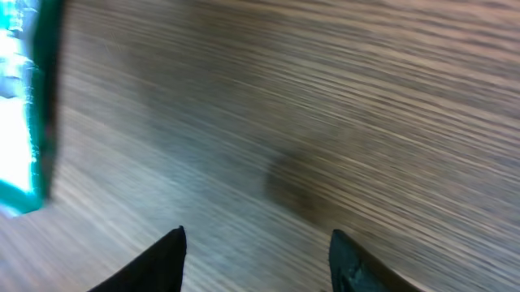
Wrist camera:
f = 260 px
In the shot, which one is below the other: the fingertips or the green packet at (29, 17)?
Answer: In the shot, the fingertips are below the green packet at (29, 17).
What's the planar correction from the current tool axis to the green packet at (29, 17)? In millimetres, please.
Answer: Shift 137 millimetres to the left and 76 millimetres up.
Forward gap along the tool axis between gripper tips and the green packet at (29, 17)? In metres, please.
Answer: The green packet at (29, 17): 0.101 metres.
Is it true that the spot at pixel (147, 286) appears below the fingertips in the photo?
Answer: Yes.
